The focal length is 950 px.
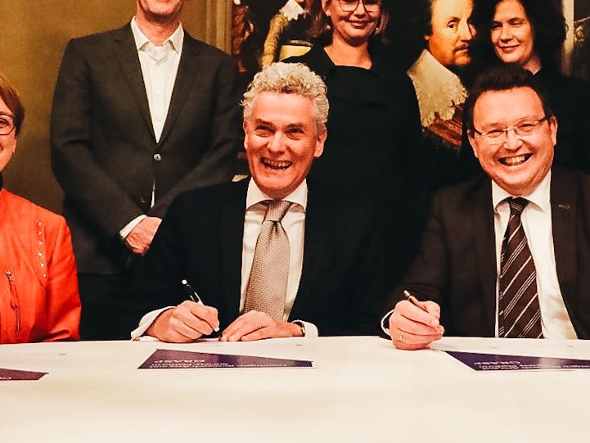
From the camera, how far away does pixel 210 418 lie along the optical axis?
1.14 m

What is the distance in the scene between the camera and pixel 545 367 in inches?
61.5

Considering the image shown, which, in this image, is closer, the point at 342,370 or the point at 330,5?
the point at 342,370

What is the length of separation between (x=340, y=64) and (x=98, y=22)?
1.47 metres

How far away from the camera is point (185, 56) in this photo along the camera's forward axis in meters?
3.99

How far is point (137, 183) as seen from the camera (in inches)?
153

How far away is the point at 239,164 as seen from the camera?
4.28 m

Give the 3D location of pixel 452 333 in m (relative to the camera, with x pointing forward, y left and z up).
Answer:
(2.51, -0.42, -0.30)

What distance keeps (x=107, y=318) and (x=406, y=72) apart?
170 cm

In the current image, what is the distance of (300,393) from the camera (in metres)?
1.32

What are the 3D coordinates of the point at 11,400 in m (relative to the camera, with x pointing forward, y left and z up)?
(1.31, 0.35, -0.22)

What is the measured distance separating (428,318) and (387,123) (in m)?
1.72

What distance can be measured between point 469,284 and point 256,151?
2.29 ft

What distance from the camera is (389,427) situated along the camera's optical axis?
107 cm

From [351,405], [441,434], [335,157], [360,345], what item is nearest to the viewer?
[441,434]

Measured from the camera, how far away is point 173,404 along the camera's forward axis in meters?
1.24

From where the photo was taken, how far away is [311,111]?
268cm

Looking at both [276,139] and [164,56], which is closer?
[276,139]

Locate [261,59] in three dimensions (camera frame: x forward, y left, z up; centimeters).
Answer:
(471, 16, 80)

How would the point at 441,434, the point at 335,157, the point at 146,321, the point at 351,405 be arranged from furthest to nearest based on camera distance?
the point at 335,157 > the point at 146,321 > the point at 351,405 > the point at 441,434

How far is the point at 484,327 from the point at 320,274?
0.47 metres

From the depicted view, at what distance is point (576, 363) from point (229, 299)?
121 cm

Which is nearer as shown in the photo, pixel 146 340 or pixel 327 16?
pixel 146 340
